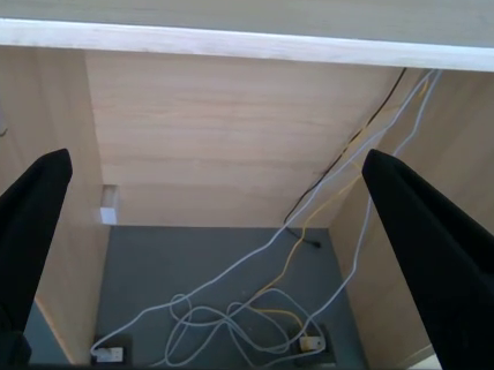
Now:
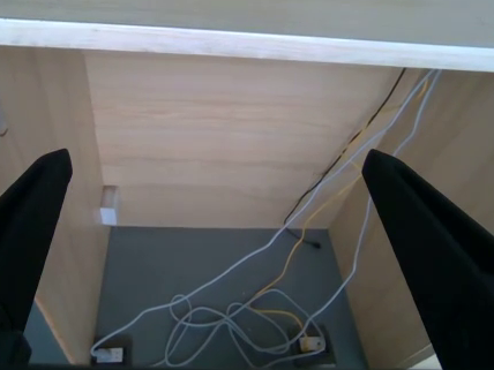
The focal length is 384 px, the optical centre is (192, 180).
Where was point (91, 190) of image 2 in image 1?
[91, 189]
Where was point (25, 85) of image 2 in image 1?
[25, 85]
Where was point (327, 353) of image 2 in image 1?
[327, 352]
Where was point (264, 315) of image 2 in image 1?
[265, 314]
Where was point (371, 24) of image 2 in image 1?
[372, 24]
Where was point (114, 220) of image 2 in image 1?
[114, 220]
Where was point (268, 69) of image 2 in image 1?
[268, 69]
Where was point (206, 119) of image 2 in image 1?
[206, 118]
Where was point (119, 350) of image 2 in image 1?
[119, 350]
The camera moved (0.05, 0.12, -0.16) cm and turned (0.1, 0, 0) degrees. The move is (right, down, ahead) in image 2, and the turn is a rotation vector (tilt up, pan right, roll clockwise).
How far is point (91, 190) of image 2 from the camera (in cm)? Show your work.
Match in image 1: (91, 189)
Lens distortion: small
Corrected for the turn = (91, 189) rotated by (-0.1, 0, 0) degrees = (91, 190)
Shift in x = 91 - 91 = 0 px, too small to triangulate
Estimated depth ≈ 93.7 cm
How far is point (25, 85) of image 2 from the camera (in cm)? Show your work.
Match in image 1: (25, 85)
Lens distortion: small
Corrected for the turn = (25, 85) rotated by (-0.1, 0, 0) degrees = (25, 86)
Shift in y = 86 - 85 = 1 px, too small to triangulate
Estimated depth ≈ 49.3 cm
